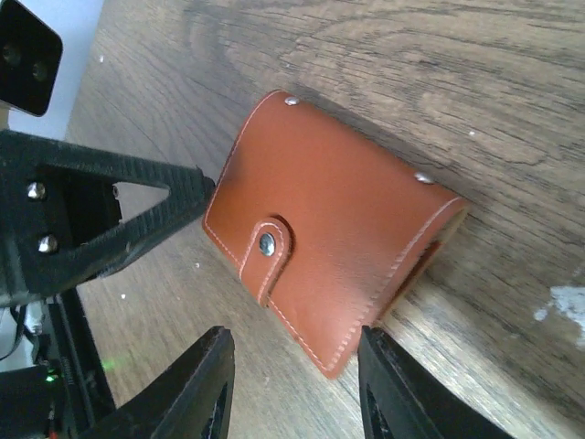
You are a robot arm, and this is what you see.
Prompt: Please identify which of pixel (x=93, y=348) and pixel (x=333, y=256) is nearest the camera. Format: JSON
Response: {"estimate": "pixel (x=333, y=256)"}

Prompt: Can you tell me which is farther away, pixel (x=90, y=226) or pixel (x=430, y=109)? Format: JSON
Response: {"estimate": "pixel (x=90, y=226)"}

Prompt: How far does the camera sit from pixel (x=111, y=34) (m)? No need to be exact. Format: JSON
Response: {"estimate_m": 0.37}

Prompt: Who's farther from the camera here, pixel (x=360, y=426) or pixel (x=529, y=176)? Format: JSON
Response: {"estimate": "pixel (x=360, y=426)"}

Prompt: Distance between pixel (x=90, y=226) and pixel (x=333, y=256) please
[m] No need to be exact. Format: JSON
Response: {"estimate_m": 0.12}

